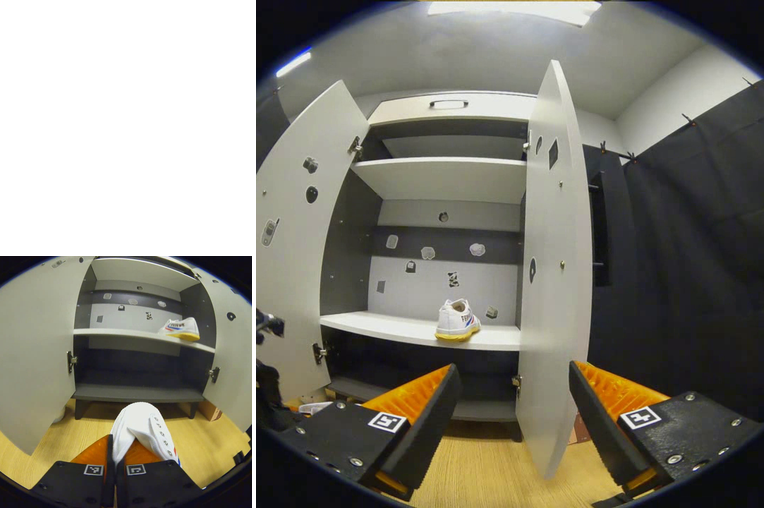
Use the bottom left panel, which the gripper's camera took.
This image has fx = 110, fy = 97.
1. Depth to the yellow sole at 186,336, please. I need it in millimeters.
248 millimeters.
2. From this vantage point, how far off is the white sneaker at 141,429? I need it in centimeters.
11.7 centimeters.
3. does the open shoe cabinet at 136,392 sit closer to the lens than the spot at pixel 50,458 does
No.
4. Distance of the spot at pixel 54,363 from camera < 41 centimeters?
Yes.
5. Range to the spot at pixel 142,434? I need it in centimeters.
10.5 centimeters.
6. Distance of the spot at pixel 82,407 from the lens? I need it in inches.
13.7 inches.
